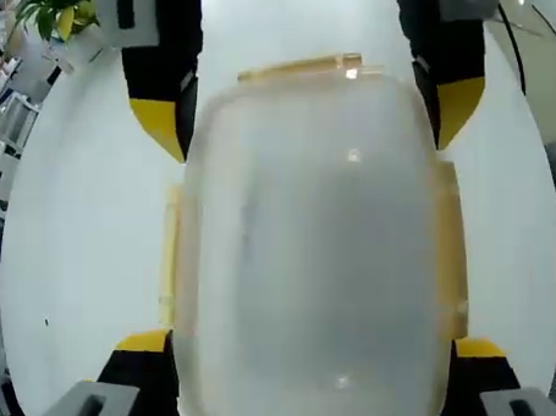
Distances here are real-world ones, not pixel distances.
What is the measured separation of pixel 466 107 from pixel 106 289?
30.5cm

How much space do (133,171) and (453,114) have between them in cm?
26.8

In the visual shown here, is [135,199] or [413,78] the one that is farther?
[135,199]

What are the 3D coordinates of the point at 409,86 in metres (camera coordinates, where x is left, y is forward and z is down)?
(-0.100, 0.168, -0.098)

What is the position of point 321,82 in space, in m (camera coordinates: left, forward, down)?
(-0.033, 0.193, -0.104)

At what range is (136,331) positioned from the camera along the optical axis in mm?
187

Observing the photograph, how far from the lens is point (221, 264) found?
0.563ft

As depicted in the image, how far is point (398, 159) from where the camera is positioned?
0.513 feet

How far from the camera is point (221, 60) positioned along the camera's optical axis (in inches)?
9.56

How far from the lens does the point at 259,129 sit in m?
0.20

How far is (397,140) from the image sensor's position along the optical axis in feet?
0.53

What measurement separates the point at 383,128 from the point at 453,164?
2.21 inches

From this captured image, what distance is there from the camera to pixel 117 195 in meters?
0.24

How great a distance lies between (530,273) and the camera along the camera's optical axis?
0.10 metres

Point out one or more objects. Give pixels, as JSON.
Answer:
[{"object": "clear plastic food container", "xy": [312, 279]}]

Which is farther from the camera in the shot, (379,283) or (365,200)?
(365,200)

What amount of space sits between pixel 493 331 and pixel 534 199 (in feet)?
0.33

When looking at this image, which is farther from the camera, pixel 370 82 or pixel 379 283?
pixel 370 82
